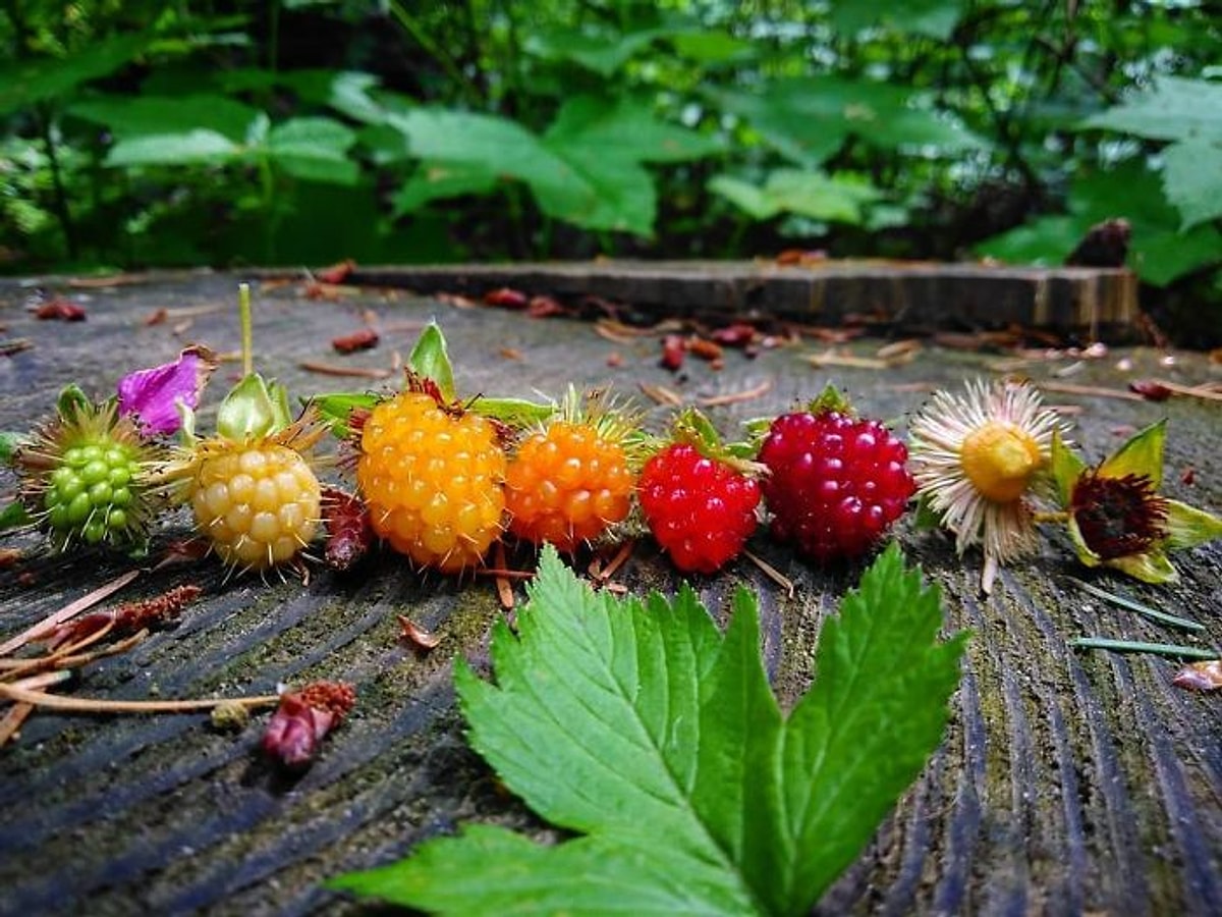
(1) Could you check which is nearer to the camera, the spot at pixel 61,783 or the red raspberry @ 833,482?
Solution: the spot at pixel 61,783
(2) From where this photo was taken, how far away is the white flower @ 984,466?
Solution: around 162 mm
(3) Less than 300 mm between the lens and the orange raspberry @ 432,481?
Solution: yes
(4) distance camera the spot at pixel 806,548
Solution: around 158 mm
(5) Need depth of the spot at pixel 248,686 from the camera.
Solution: around 129 mm
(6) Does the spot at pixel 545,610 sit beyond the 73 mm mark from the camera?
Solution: yes
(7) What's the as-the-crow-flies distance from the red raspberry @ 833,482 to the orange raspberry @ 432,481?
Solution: around 50 mm
